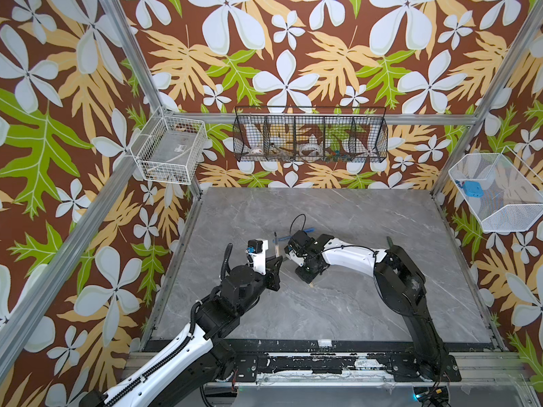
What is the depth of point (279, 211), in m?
1.16
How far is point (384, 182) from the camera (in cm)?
122.8
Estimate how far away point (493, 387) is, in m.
0.72
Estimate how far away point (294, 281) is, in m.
0.94
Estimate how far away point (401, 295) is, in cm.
53.6
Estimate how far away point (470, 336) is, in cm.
81.7
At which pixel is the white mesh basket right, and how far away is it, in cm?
(486, 181), 90.3 cm
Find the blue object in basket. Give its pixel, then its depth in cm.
(473, 189), 86.9 cm
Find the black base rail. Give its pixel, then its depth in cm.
(256, 361), 76.6 cm
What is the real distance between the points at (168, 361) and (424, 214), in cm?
109.6
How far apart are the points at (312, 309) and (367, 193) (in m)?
0.63
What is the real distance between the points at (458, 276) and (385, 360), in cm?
44.0
